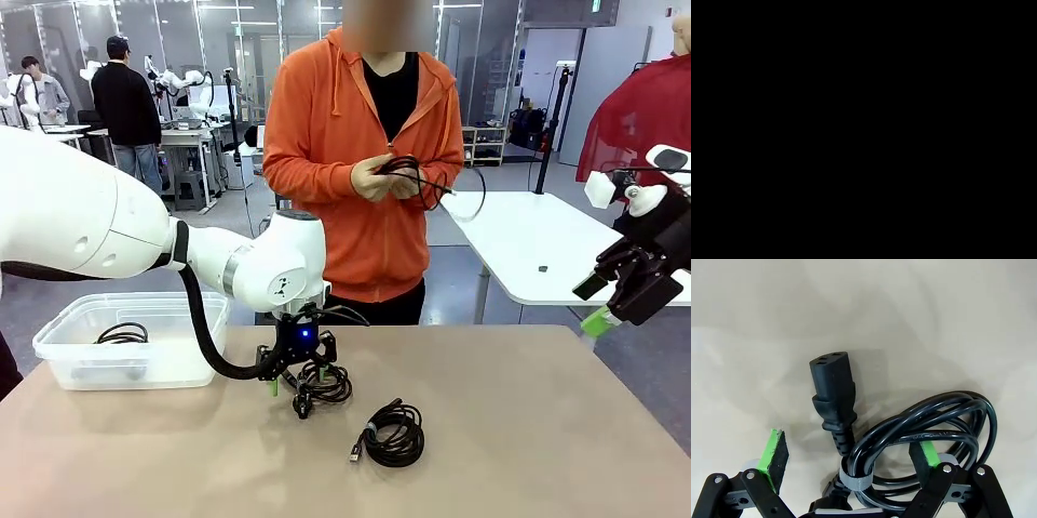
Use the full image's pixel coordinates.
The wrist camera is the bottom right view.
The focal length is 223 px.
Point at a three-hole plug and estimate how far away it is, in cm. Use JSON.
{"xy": [832, 385], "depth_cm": 11.1}
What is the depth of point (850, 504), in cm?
17.4
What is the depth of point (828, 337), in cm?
12.5
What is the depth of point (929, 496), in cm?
7.6
